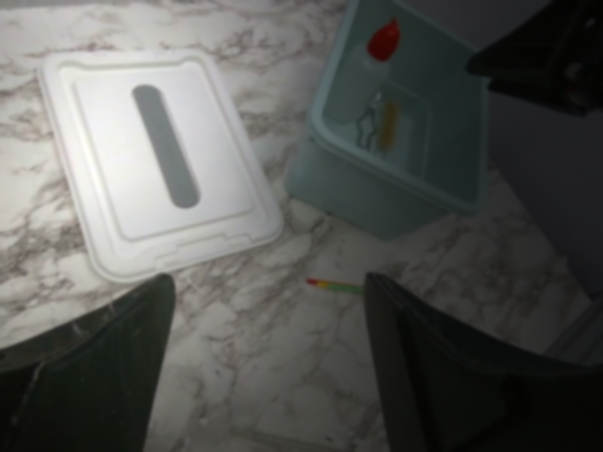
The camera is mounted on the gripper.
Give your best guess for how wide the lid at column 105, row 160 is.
21.2 centimetres

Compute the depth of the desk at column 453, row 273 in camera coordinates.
57.5 centimetres

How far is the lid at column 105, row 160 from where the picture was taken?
43.5 centimetres

